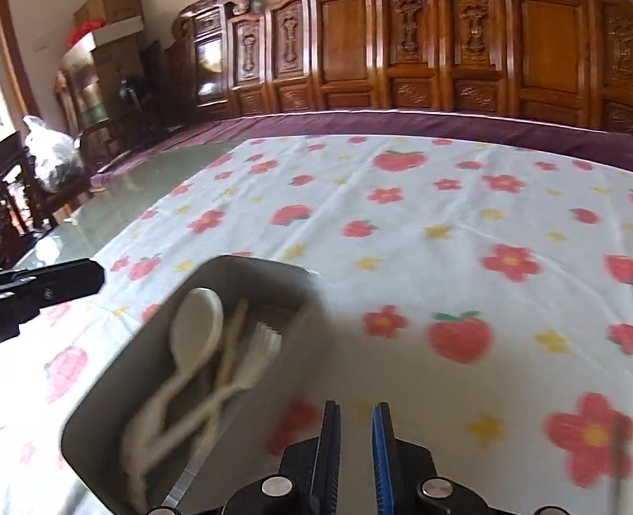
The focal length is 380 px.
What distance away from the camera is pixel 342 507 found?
0.179 metres

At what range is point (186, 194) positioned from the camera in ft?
2.051

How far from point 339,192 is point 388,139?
0.697 feet

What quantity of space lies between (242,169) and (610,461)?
653mm

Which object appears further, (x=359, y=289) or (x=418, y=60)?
(x=418, y=60)

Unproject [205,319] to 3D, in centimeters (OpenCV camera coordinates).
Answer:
(-8.6, 4.5, 27.6)

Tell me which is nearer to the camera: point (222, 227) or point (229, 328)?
point (229, 328)

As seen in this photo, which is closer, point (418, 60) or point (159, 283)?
point (159, 283)

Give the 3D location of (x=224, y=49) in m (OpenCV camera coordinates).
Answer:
(-0.439, -0.974, 1.517)

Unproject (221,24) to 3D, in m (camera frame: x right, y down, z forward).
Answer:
(-0.459, -1.098, 1.464)

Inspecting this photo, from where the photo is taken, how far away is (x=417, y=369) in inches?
9.73

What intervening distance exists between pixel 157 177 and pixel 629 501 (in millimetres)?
894

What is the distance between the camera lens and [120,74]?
1.617 m

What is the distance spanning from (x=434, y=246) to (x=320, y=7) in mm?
1296

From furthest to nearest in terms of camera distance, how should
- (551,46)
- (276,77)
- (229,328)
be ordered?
1. (276,77)
2. (551,46)
3. (229,328)

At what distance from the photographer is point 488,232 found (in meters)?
0.361

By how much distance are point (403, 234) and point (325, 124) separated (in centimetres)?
89.6

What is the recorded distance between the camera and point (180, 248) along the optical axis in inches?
18.35

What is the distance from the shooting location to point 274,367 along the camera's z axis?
217 mm

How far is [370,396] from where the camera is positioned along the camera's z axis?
23.8cm

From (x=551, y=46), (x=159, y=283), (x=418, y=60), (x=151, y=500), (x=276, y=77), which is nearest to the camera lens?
(x=151, y=500)

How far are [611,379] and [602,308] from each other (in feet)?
0.248

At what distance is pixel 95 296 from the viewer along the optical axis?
1.417ft
